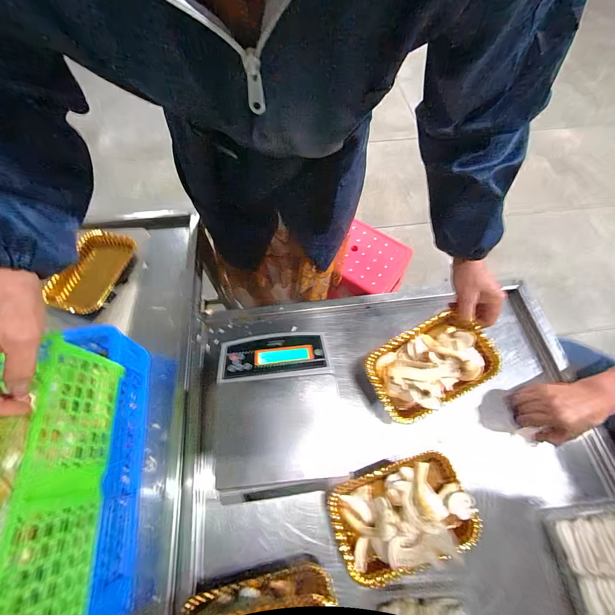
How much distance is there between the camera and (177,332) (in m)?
0.539

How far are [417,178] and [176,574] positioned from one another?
1.474 metres

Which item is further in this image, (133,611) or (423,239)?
(423,239)

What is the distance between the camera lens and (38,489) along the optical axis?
0.925ft

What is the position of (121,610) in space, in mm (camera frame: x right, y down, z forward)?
(-239, 391, 366)

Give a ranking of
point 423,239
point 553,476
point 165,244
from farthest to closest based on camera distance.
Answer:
point 423,239 → point 165,244 → point 553,476

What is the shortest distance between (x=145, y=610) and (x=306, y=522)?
22.8 centimetres

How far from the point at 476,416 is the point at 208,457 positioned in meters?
0.455

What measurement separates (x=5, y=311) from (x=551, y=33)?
21.17 inches

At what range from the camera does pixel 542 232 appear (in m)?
1.508

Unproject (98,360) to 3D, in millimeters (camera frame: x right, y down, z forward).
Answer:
(-283, 72, 384)

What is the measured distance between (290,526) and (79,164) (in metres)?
0.553

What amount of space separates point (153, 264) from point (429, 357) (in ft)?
1.944

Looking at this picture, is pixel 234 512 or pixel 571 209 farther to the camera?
pixel 571 209

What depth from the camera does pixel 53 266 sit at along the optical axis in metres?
0.271

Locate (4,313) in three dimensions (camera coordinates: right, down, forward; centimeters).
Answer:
(-25.8, 0.5, 24.2)

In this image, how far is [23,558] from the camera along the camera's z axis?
0.847ft

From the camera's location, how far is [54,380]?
321mm

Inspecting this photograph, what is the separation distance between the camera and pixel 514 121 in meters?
0.299

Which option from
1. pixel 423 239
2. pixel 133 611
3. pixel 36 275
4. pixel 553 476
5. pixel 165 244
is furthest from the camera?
pixel 423 239

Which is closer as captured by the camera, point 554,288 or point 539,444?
point 539,444

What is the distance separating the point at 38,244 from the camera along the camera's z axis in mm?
255

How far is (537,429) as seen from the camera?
472 millimetres
